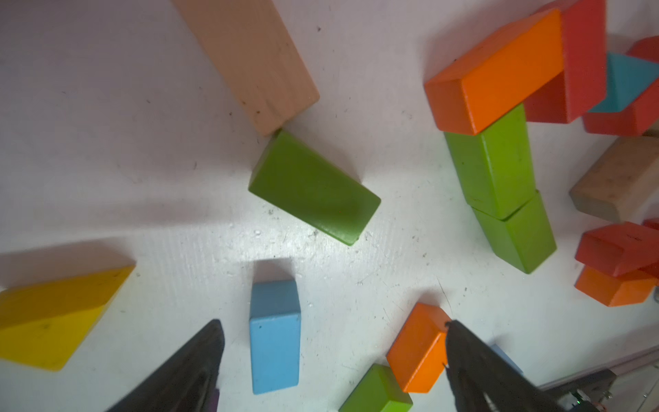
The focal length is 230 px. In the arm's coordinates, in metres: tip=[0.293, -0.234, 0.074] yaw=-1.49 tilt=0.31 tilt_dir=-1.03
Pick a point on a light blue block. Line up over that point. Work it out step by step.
Light blue block: at (275, 312)
Where the gripper would land: (305, 254)
Offset right in the image ≈ -0.023 m
Offset up in the image ≈ -0.018 m
Image right, in the arm's axes = (cos(yaw), sin(yaw)) = (cos(-1.49), sin(-1.49)) = (0.081, -0.997)
Image up, in the arm's axes = (-sin(yaw), cos(yaw)) = (0.997, 0.081)
Move = offset right × image right + offset up × image up = -0.023 × (0.081, -0.997) + (-0.018) × (0.997, 0.081) = (-0.020, 0.021) m
Target = tip + move = (0.293, -0.234) + (-0.020, 0.021) = (0.273, -0.213) m
Distance to move = √((-0.020)² + 0.021²) = 0.029 m
Lined up before moving (within 0.02 m)? 0.029 ≥ 0.02, so no
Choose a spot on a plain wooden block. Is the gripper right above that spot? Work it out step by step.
Plain wooden block: at (241, 33)
Where the gripper would land: (305, 254)
Offset right in the image ≈ -0.025 m
Offset up in the image ≈ 0.105 m
Image right, in the arm's axes = (cos(yaw), sin(yaw)) = (cos(-1.49), sin(-1.49)) = (0.081, -0.997)
Image up, in the arm's axes = (-sin(yaw), cos(yaw)) = (0.997, 0.081)
Move = offset right × image right + offset up × image up = -0.025 × (0.081, -0.997) + 0.105 × (0.997, 0.081) = (0.103, 0.033) m
Target = tip + move = (0.293, -0.234) + (0.103, 0.033) = (0.396, -0.201) m
Distance to move = √(0.103² + 0.033²) = 0.108 m
Lined up (within 0.02 m)? 0.108 ≥ 0.02, so no
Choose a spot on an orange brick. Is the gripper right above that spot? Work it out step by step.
Orange brick: at (417, 352)
Where the gripper would land: (305, 254)
Offset right in the image ≈ 0.080 m
Offset up in the image ≈ -0.085 m
Image right, in the arm's axes = (cos(yaw), sin(yaw)) = (cos(-1.49), sin(-1.49)) = (0.081, -0.997)
Image up, in the arm's axes = (-sin(yaw), cos(yaw)) = (0.997, 0.081)
Move = offset right × image right + offset up × image up = 0.080 × (0.081, -0.997) + (-0.085) × (0.997, 0.081) = (-0.078, -0.087) m
Target = tip + move = (0.293, -0.234) + (-0.078, -0.087) = (0.215, -0.321) m
Distance to move = √((-0.078)² + (-0.087)²) = 0.117 m
Lined up (within 0.02 m)? 0.117 ≥ 0.02, so no
